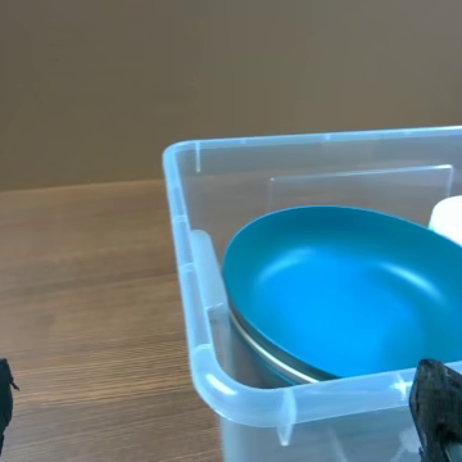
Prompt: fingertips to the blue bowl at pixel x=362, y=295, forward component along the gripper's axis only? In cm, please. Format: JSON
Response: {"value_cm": 22}

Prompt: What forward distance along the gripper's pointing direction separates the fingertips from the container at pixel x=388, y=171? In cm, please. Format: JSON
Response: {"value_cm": 32}

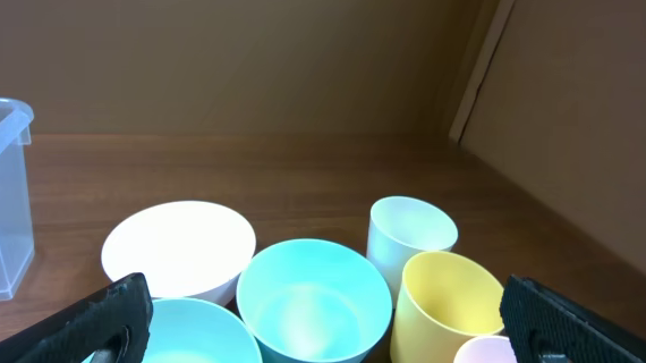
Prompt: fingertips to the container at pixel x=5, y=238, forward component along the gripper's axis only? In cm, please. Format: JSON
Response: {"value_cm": 15}

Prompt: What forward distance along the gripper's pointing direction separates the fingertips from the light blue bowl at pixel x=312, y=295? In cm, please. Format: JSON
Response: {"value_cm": 18}

